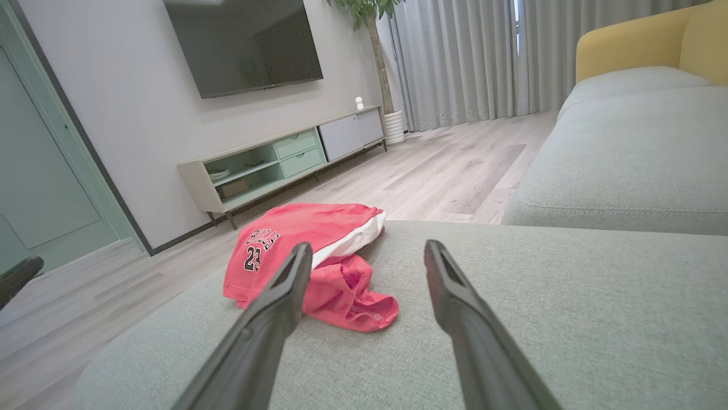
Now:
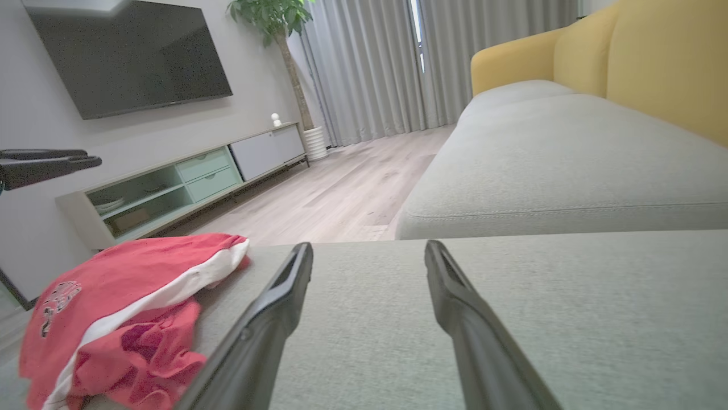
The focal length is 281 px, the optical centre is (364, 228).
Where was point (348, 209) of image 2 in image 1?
[430, 195]
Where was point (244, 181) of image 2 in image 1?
[328, 161]
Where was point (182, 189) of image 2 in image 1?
[277, 165]
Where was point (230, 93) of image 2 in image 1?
[320, 77]
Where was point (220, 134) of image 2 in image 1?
[308, 115]
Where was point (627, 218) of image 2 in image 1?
out of view
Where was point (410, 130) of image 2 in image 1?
[496, 116]
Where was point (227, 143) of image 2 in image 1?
[316, 125]
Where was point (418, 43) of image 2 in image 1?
[516, 23]
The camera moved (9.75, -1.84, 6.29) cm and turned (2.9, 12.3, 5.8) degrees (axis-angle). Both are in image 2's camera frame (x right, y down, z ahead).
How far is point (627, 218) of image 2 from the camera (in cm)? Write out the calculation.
Match in image 1: out of view, so can't triangulate
Depth by eye ≈ 36.5 cm
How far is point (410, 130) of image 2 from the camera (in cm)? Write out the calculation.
Match in image 1: (496, 116)
Lens distortion: small
Corrected for the turn = (496, 116) rotated by (-2.9, -12.3, -5.8) degrees = (417, 130)
Parallax in x = 417 - 410 = 7 px, too small to triangulate
Depth by eye ≈ 355.9 cm
